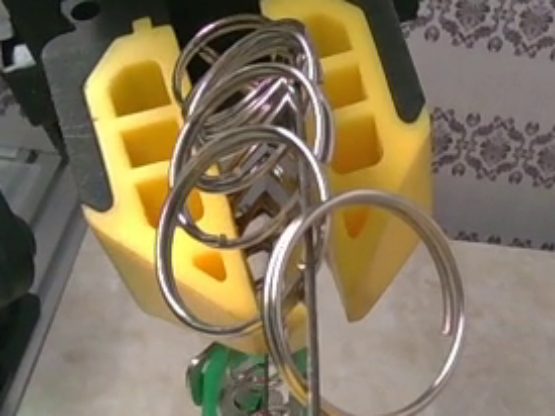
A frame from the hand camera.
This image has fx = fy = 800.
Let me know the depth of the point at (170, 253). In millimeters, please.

136

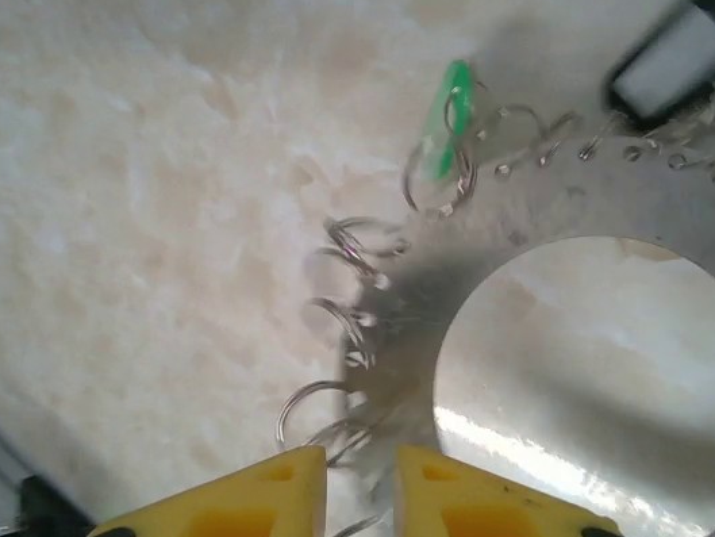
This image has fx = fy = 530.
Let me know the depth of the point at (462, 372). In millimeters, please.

204

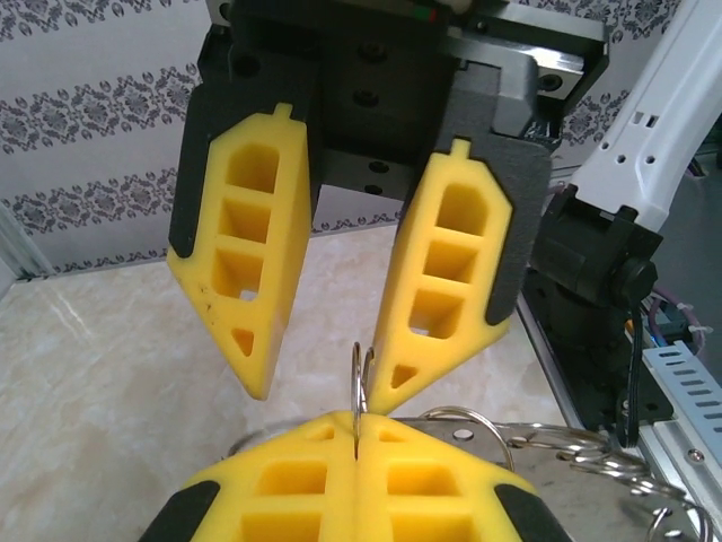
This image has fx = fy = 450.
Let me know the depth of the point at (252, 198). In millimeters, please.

97

